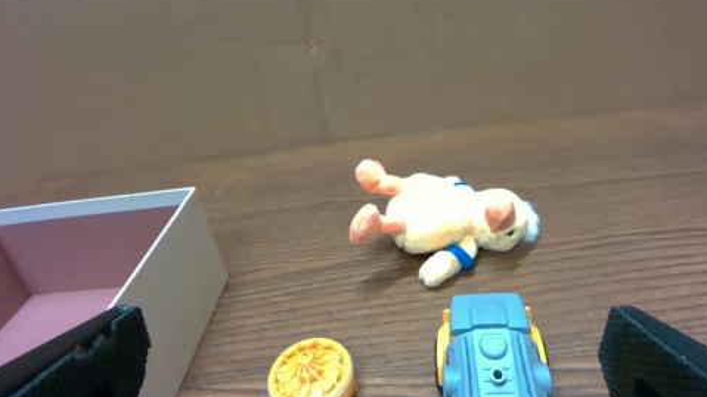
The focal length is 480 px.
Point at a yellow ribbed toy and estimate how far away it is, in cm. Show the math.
Pixel: (310, 382)
Endpoints: (269, 382), (356, 382)
Apparent size = 356 - 269 = 87 px
Physical size ≈ 5.2 cm
Depth = focal length · physical size / apparent size = 480 · 5.2 / 87 = 28.7 cm
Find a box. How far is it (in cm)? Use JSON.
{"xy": [39, 264], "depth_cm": 41.8}
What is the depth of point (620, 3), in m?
0.532
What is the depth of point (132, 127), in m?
0.642
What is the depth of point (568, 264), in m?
0.368
